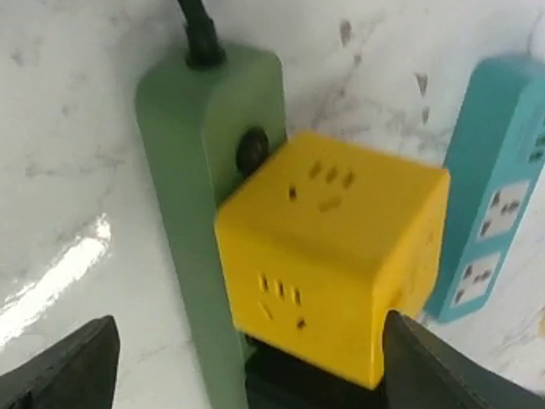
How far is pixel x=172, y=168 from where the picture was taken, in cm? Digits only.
21.2
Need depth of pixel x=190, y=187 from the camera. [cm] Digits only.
21.2
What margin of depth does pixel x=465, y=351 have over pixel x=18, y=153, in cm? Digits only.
29.9
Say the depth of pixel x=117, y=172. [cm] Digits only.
23.1
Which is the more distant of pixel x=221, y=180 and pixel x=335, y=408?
pixel x=335, y=408
